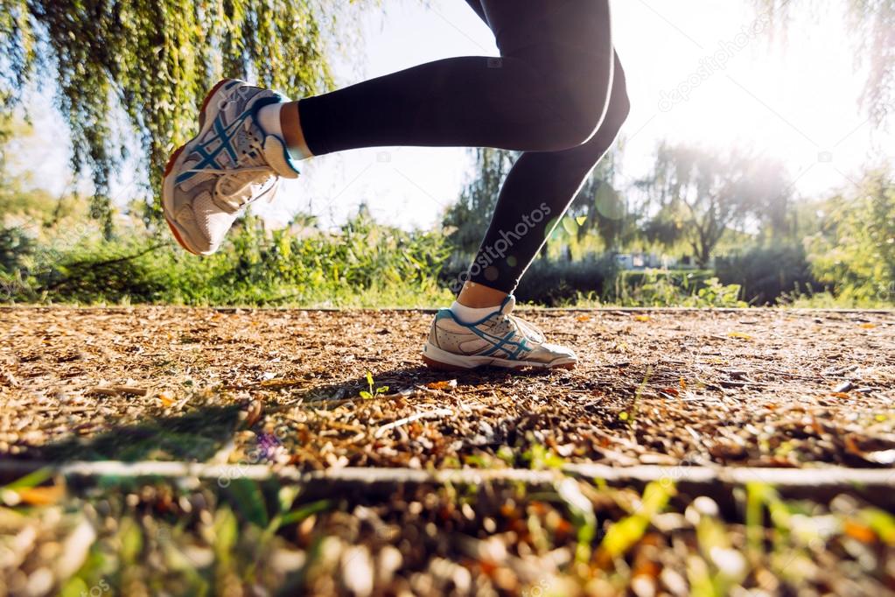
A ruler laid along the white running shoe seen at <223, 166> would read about 26.3 centimeters.
